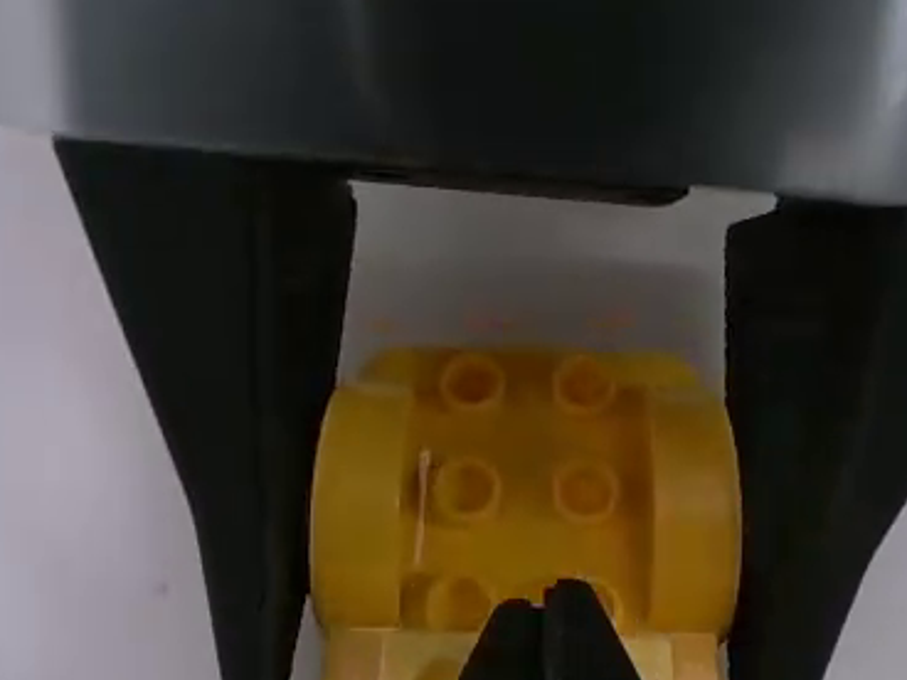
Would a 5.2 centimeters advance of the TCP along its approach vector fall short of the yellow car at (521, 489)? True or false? False
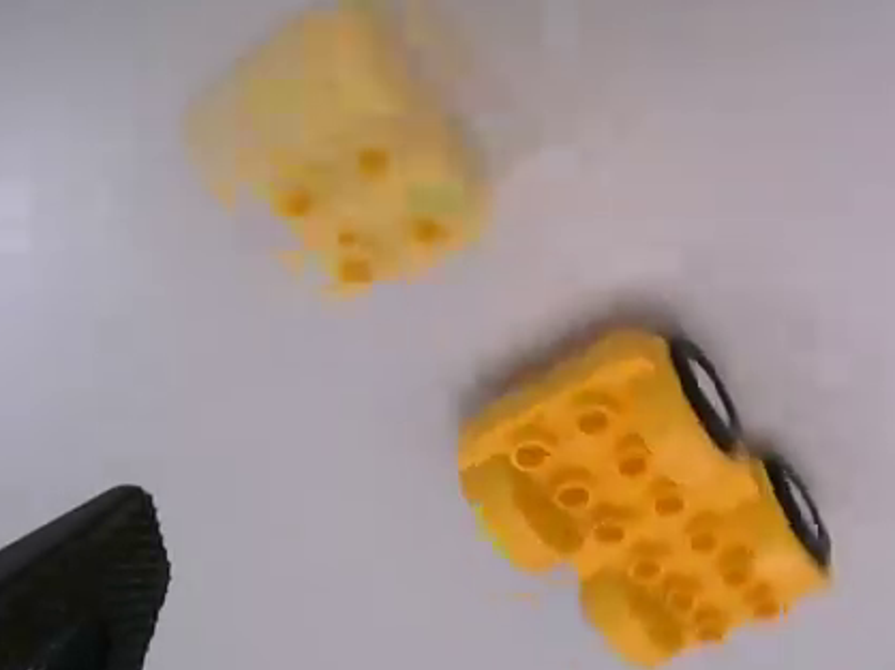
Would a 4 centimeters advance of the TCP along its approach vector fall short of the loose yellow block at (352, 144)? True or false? True
